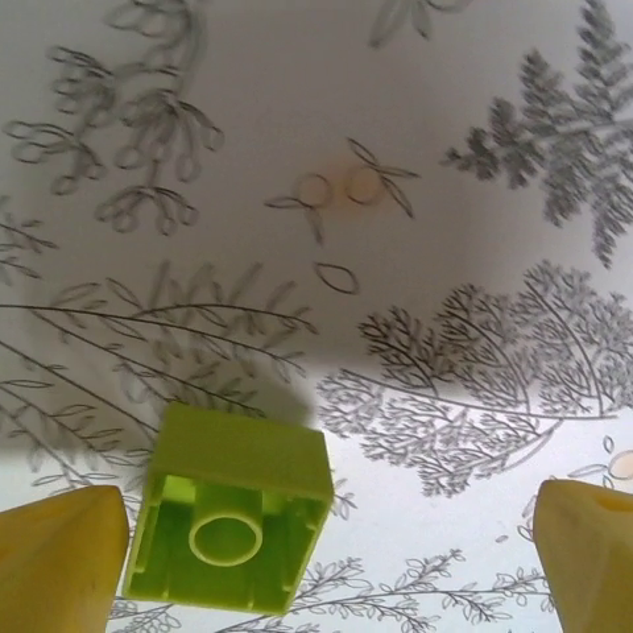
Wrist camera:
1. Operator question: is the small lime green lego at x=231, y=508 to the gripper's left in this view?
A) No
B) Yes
B) Yes
